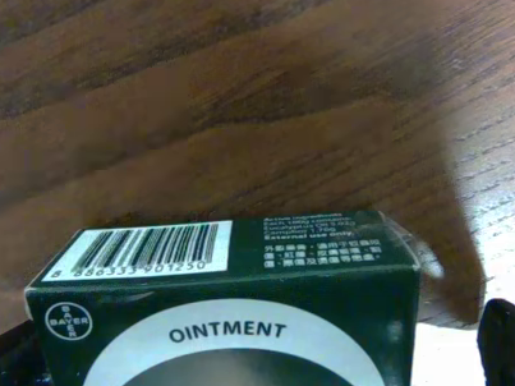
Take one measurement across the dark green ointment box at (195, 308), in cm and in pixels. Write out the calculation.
Real size ≈ 6.2 cm
Endpoints: (27, 308), (417, 308)
Size in the image = 417 − 27 = 390 px
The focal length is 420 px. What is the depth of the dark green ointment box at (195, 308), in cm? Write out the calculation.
Depth = focal length × real size ÷ size in the image = 420 × 6.2 ÷ 390 = 6.7 cm
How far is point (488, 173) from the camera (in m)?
0.089
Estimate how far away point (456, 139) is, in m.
0.086
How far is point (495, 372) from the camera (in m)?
0.088
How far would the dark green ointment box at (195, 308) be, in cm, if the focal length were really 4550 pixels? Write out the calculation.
Depth = focal length × real size ÷ size in the image = 4550 × 6.2 ÷ 390 = 72.3 cm
